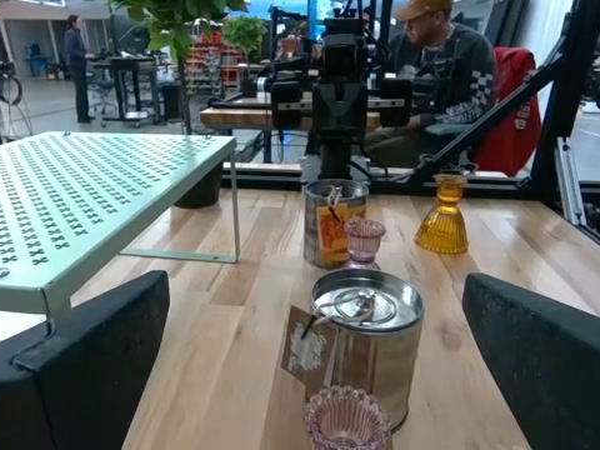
Tell me the distance between the camera and pixel x=111, y=35. around 4.382m
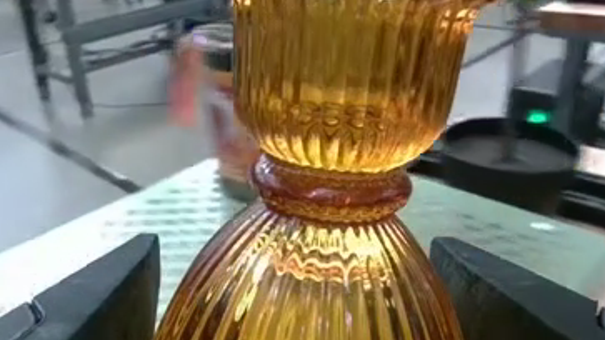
Tell me the distance between the camera and pixel x=284, y=57. around 0.070m
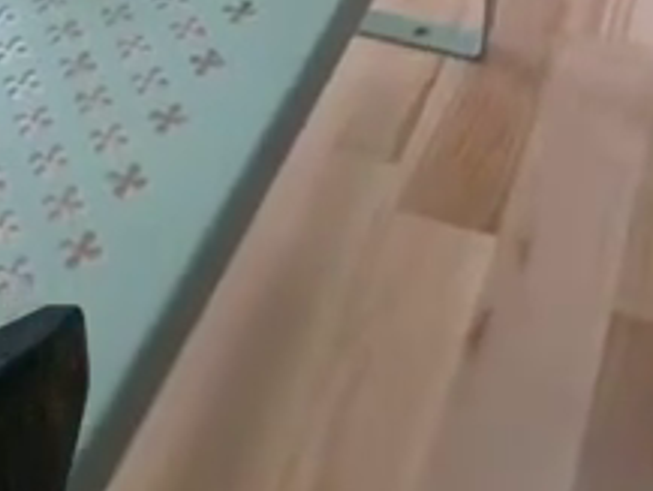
Tell me the distance between the camera and pixel x=13, y=269. around 0.159m
